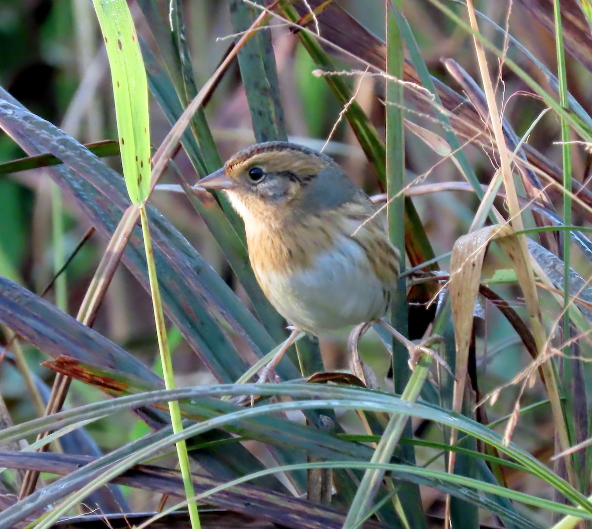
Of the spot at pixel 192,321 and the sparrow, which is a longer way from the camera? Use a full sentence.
Between the spot at pixel 192,321 and the sparrow, the one lying at greater depth is the sparrow.
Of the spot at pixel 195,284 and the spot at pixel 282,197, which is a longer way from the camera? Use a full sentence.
Between the spot at pixel 195,284 and the spot at pixel 282,197, the one lying at greater depth is the spot at pixel 282,197.
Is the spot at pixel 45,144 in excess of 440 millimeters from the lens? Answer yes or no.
No.
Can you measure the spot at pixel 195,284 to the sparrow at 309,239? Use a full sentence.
The direct distance between the spot at pixel 195,284 and the sparrow at 309,239 works out to 48 millimeters.
